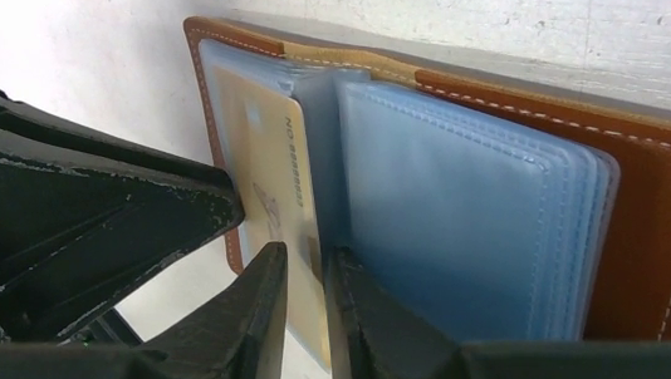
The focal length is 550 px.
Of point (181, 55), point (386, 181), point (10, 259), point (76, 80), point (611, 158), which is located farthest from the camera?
point (76, 80)

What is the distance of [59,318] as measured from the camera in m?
0.163

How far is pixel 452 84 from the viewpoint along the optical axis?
0.382 feet

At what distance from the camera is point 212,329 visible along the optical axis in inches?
3.36

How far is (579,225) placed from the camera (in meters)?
0.090

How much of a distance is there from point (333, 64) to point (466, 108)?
0.155 feet

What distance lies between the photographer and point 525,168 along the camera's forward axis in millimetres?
91

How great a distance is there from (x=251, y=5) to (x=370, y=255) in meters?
0.084

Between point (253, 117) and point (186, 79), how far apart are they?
7.2cm

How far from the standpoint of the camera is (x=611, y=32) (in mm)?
92

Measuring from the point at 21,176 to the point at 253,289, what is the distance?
84 millimetres

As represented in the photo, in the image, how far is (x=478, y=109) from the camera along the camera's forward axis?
11.3cm

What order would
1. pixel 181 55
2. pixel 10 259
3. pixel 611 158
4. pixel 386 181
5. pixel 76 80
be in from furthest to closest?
pixel 76 80 > pixel 181 55 > pixel 10 259 > pixel 386 181 > pixel 611 158

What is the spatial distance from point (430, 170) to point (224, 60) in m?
0.079

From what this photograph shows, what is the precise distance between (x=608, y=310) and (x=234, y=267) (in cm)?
16.1

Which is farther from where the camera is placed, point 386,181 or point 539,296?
point 386,181

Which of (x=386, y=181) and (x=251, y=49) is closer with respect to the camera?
(x=386, y=181)

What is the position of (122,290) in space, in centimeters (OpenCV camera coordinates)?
(-6.7, 3.2, 16.8)

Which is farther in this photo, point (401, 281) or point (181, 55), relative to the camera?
point (181, 55)

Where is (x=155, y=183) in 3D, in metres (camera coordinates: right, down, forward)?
(-0.056, -0.002, 0.166)

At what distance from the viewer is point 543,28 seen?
3.97 inches

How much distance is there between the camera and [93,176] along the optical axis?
15.6 centimetres

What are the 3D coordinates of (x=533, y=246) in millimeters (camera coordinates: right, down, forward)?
(34, 10, 96)
